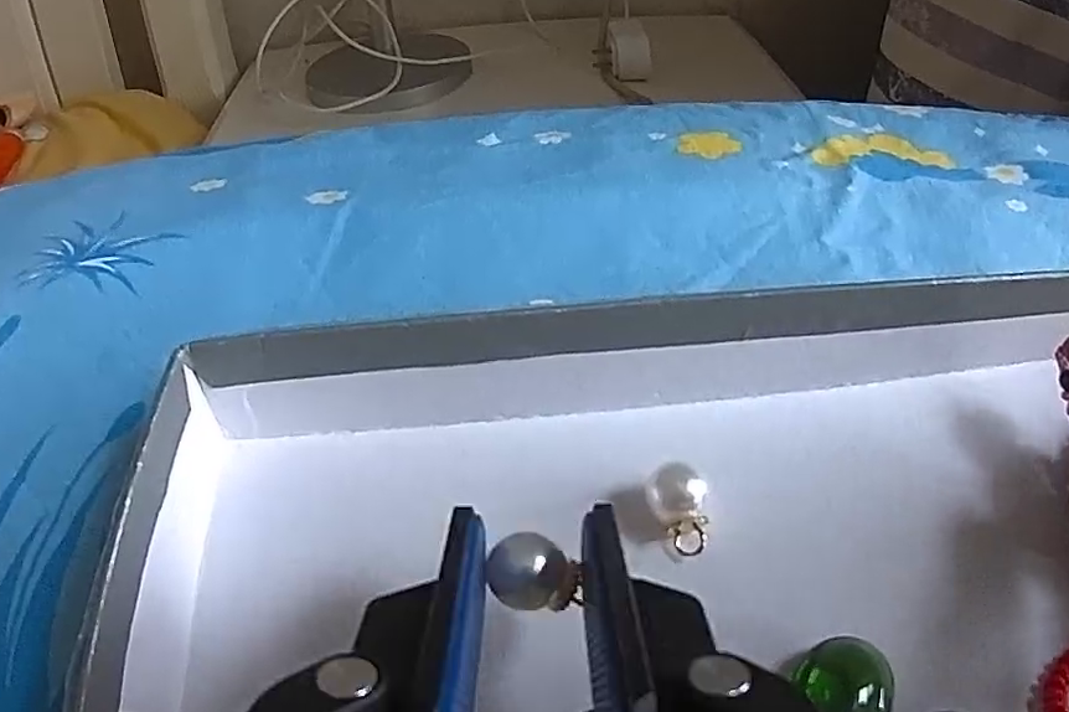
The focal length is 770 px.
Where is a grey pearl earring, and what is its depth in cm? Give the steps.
Position in the image: (525, 569)
Opposite edges: (533, 532), (533, 612)
Size in pixels = 612 - 532 = 80 px
Real size ≈ 1.3 cm
Depth = focal length × real size / size in pixels = 770 × 1.3 / 80 = 12.5 cm
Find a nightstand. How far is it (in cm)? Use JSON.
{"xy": [500, 75], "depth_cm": 63.9}
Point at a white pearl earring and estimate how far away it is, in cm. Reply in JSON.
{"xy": [680, 496], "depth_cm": 15.0}
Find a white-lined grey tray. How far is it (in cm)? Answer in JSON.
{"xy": [413, 385], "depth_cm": 16.7}
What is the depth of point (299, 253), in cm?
21.9
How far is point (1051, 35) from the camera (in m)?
0.427
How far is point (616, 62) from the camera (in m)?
0.603
